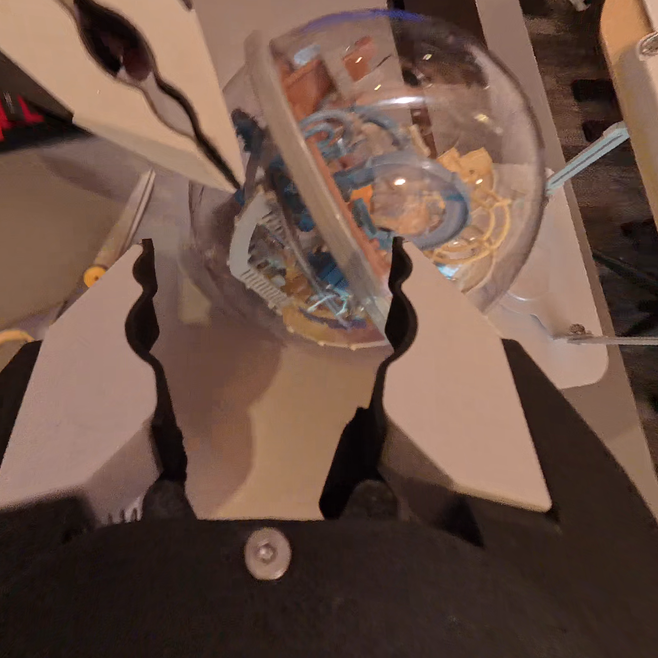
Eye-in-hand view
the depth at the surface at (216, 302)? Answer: It's roughly 306 mm from the lens.
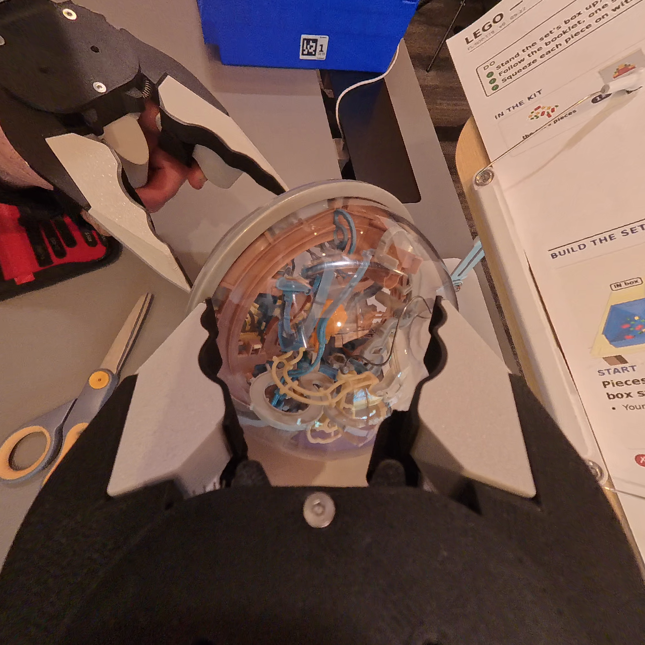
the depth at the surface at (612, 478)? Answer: It's roughly 155 mm from the lens.
